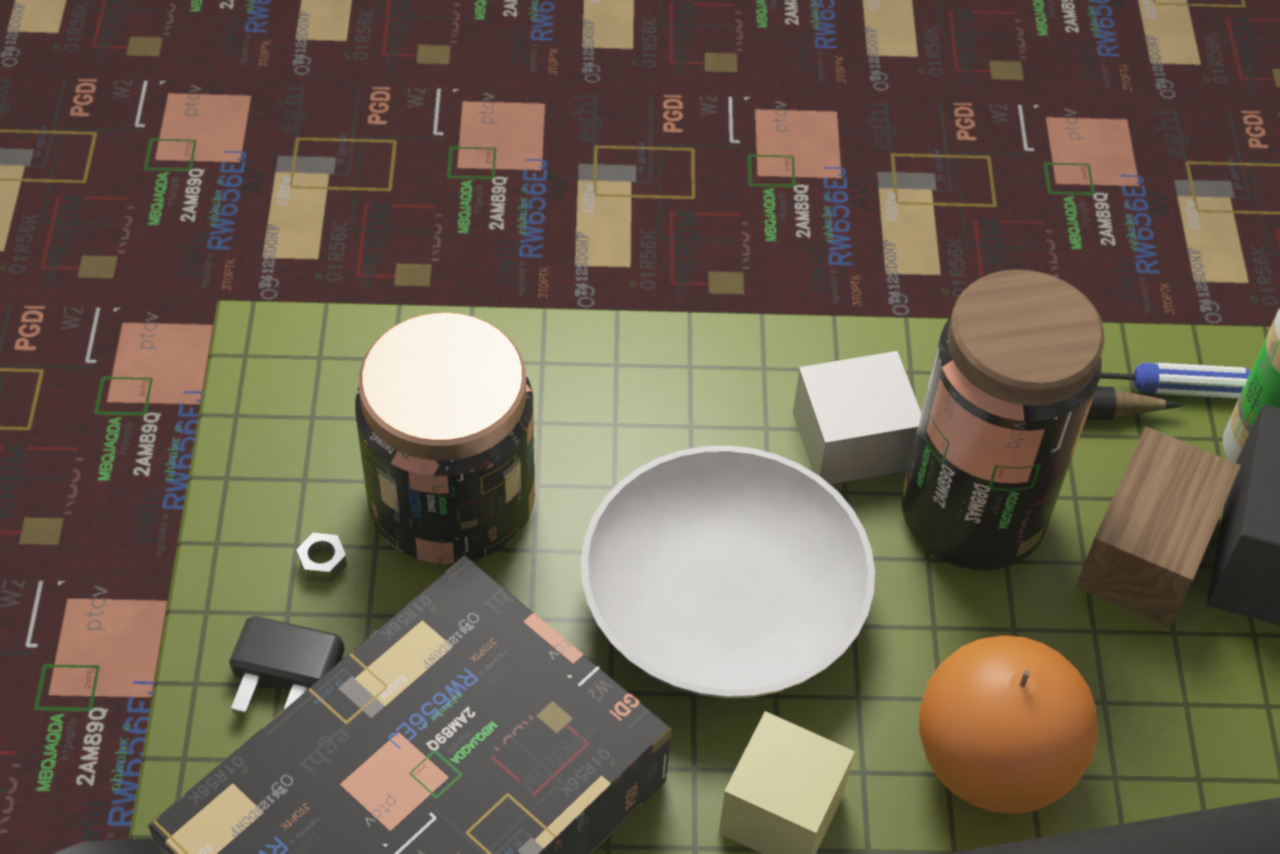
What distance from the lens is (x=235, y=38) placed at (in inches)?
85.52

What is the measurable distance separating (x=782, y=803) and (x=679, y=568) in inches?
5.66

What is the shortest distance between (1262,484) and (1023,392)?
5.68 inches

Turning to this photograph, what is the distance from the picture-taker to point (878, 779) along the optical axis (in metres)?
0.877

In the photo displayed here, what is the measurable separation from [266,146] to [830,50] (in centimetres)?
60.8

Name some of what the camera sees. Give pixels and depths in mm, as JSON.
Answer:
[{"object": "screwdriver", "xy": [1186, 379], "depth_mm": 992}, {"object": "block", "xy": [1157, 526], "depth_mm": 908}]

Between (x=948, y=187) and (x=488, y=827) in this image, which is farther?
(x=948, y=187)

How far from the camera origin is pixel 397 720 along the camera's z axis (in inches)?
32.69

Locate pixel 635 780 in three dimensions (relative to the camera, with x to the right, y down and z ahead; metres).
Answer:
(-0.002, 0.145, 0.837)

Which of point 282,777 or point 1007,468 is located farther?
point 1007,468

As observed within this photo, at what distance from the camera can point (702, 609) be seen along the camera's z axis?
0.919 m

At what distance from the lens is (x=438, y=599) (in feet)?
2.836

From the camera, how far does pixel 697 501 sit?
3.097ft

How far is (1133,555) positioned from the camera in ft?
2.951

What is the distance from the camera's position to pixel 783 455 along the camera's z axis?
97.5 cm

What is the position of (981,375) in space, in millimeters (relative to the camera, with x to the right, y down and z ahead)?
(140, -21, 833)

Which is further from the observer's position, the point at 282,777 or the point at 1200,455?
the point at 1200,455

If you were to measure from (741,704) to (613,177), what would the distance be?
1237 mm
